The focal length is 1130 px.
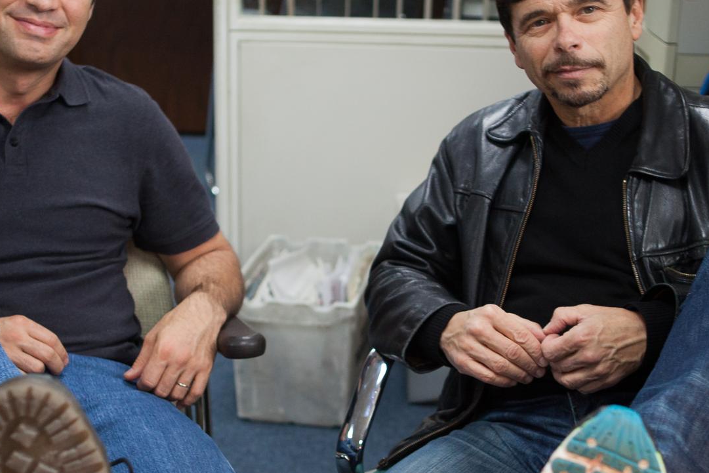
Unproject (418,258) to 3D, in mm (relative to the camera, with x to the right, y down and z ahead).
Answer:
(104, 36, 1843)

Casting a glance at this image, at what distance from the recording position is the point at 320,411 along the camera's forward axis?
288cm

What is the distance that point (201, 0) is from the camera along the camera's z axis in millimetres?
5313

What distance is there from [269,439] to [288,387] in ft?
0.47

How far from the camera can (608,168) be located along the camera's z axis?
1750 mm

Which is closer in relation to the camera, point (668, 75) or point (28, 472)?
point (28, 472)

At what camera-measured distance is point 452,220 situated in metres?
1.83

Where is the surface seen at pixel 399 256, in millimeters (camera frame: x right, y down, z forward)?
(74, 33, 1866)

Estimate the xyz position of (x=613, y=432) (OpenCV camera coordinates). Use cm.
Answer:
(24, 18, 105)

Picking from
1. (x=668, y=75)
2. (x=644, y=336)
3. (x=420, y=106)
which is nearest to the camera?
(x=644, y=336)

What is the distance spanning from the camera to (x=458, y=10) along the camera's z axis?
3.33 meters

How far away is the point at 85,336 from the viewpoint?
1.77 meters

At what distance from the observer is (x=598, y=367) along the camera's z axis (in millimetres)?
1568

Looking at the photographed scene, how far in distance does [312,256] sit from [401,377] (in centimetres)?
43

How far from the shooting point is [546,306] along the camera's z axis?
1720mm

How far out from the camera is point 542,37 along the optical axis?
5.65 ft

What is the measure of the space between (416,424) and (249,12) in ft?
4.27

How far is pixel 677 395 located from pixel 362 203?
2.19 m

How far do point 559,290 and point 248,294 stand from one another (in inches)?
50.9

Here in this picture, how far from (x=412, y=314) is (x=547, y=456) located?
29 centimetres

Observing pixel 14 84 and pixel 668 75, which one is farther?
pixel 668 75

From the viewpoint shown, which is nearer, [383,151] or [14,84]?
[14,84]

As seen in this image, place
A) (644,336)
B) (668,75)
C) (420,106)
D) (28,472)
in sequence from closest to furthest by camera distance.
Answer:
(28,472) < (644,336) < (668,75) < (420,106)
